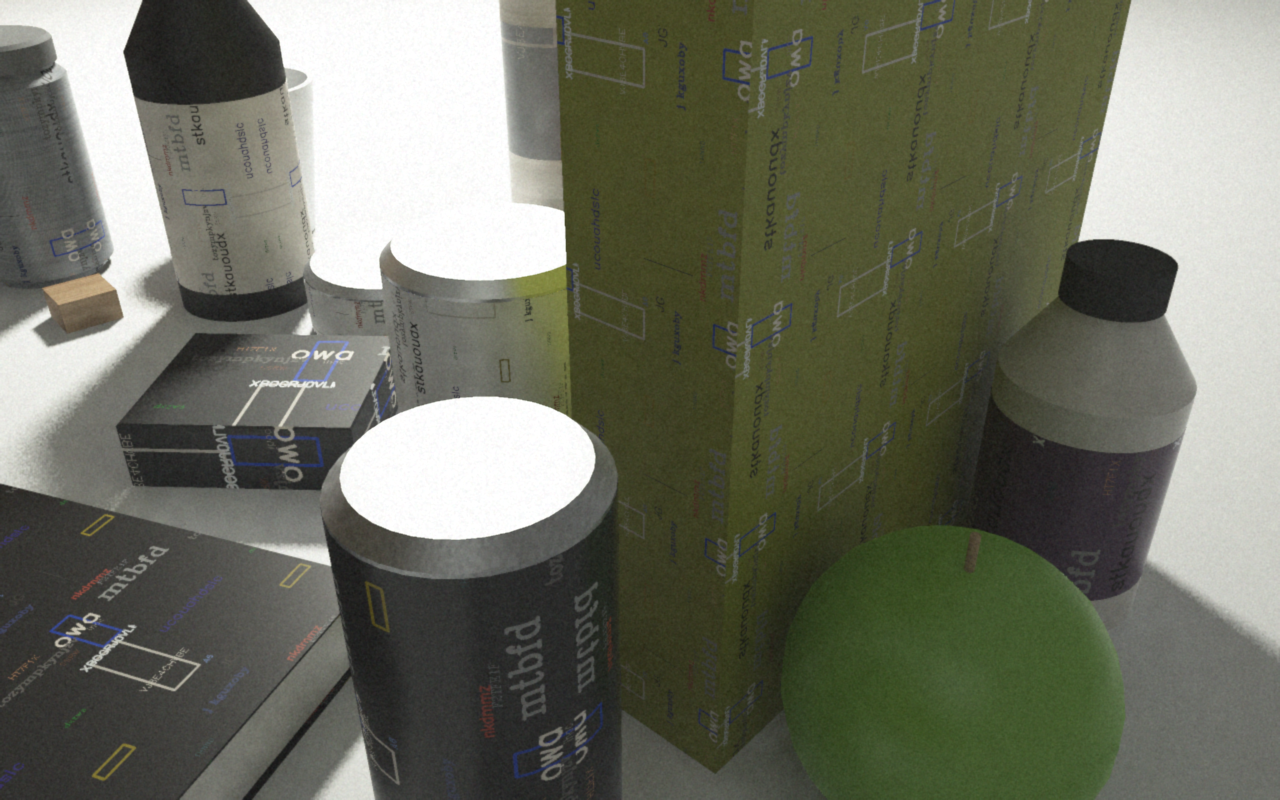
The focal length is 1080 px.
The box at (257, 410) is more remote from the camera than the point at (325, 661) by 92 mm.
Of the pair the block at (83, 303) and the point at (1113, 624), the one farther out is the block at (83, 303).
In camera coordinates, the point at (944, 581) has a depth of 253 mm.
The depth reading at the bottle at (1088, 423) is 308 mm.
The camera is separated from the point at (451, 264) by 299 mm.
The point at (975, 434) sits 362 mm from the camera.
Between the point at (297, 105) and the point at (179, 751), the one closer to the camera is the point at (179, 751).
